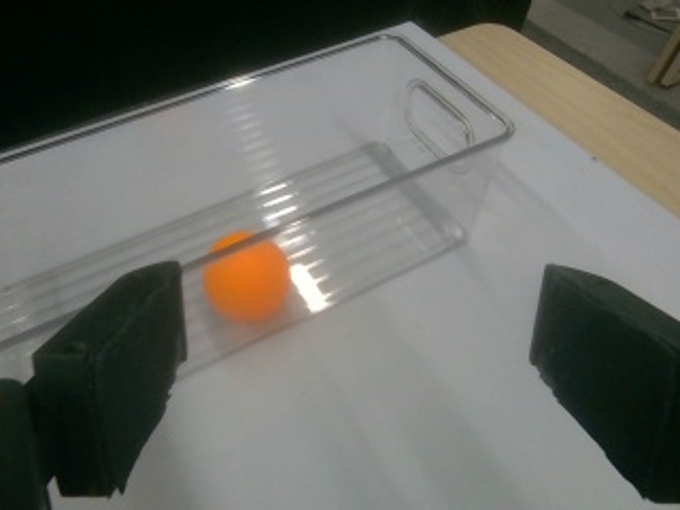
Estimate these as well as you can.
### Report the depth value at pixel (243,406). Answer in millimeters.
200

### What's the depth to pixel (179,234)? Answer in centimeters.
25.5

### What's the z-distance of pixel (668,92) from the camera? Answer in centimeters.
148.7

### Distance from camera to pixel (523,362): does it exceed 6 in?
yep

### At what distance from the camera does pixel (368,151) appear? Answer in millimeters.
296

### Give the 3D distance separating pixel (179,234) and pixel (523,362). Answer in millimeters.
188

